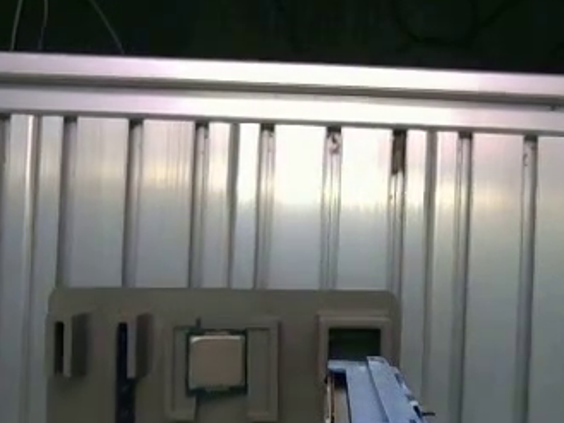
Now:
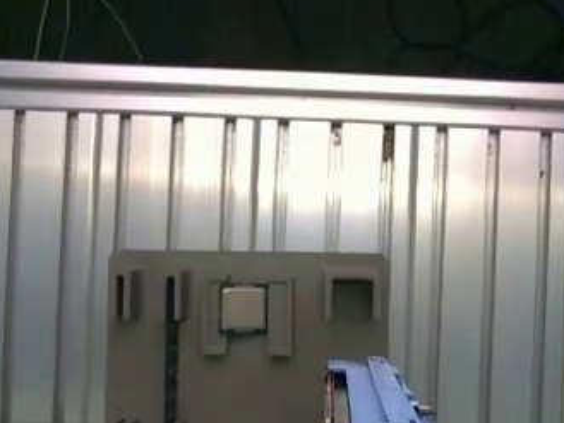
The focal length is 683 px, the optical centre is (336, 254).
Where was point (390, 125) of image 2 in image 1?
[400, 130]
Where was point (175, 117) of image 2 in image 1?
[133, 120]
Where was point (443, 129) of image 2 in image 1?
[466, 135]
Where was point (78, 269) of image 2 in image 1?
[10, 311]
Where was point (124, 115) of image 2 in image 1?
[68, 118]
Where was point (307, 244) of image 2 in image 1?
[297, 279]
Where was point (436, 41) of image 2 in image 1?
[443, 37]
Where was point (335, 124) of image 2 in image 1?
[332, 128]
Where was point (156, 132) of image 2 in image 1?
[109, 139]
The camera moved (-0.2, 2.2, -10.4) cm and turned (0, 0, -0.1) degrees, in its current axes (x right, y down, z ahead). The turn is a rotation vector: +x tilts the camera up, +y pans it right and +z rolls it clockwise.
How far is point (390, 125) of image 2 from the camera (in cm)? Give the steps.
Same point in image 1: (400, 130)
Lens distortion: small
Without the rotation = (400, 130) rotated by (0, 0, 0.1) degrees = (400, 130)
Parallax in x = 400 - 390 = 10 px
Pixels from centre = 400 - 336 = 64 px
Depth = (focal length * move right - pixels from centre * move ahead) / parallax = (683 * (-0.2) - 64 * (-10.4)) / 10 = (-136.6 - (-665.6)) / 10 = 529 / 10 = 52.9 cm
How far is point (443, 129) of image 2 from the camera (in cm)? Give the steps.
Same point in image 1: (466, 135)
Lens distortion: small
Without the rotation = (466, 135) rotated by (0, 0, 0.1) degrees = (466, 135)
Parallax in x = 466 - 443 = 23 px
Pixels from centre = 466 - 336 = 130 px
Depth = (focal length * move right - pixels from centre * move ahead) / parallax = (683 * (-0.2) - 130 * (-10.4)) / 23 = (-136.6 - (-1352)) / 23 = 1215.4 / 23 = 52.8 cm
